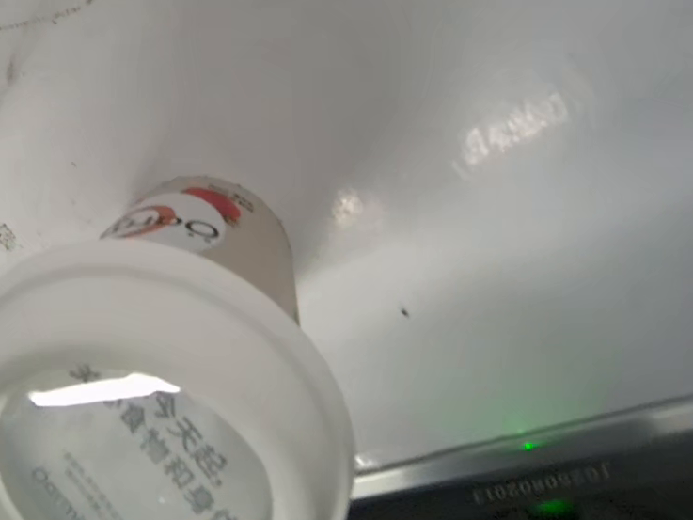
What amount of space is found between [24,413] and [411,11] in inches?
4.29

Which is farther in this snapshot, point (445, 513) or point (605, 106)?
point (445, 513)

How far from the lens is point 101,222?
0.163 metres

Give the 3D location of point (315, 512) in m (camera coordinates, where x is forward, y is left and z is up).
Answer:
(0.097, 0.006, -0.034)

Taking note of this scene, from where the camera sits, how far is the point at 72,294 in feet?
0.282

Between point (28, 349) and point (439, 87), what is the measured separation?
4.10 inches

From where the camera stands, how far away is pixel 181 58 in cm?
14.4

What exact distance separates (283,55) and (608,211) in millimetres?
79

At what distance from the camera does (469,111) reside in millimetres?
153

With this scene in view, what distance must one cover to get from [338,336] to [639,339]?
6.8cm

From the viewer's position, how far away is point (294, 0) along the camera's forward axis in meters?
0.140

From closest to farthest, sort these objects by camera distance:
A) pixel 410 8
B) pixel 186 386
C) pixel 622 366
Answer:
pixel 186 386
pixel 410 8
pixel 622 366

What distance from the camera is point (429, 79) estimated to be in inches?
5.89

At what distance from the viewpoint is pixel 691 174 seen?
0.161 meters

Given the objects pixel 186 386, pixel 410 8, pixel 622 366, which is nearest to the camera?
pixel 186 386

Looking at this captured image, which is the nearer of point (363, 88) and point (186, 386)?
point (186, 386)

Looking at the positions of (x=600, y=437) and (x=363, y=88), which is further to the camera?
(x=600, y=437)

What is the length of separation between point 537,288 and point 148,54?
0.107m

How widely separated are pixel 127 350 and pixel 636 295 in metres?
0.129

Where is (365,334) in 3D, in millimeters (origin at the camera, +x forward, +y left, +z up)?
(178, -2, -18)

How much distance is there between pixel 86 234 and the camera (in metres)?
0.164

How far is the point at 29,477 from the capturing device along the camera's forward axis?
0.098m

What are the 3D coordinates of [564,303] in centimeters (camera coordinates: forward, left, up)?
(17.5, -4.7, -0.9)
